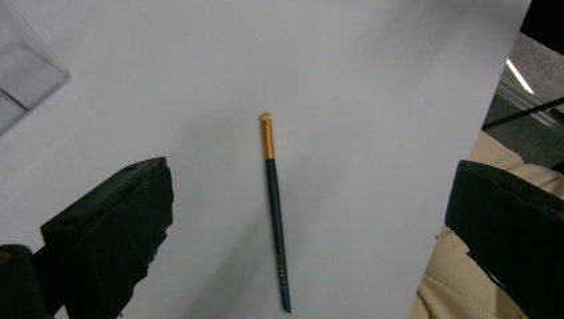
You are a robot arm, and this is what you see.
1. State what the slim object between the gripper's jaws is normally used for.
Applying makeup
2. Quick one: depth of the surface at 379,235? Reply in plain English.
Its depth is about 0.222 m.
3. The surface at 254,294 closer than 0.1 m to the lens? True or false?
false
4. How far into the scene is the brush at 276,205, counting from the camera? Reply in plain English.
About 0.217 m from the camera.
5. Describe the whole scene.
A slim brush with a dark handle and a gold-coloured upper part lies on a white surface, with dark gripper jaws on either side. Part of a clear object shows at the upper left. Beige fabric and a grey floor are visible on the right.
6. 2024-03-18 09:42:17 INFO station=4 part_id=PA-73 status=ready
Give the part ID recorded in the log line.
PA-73
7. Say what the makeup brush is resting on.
The makeup brush is on a plain white surface.
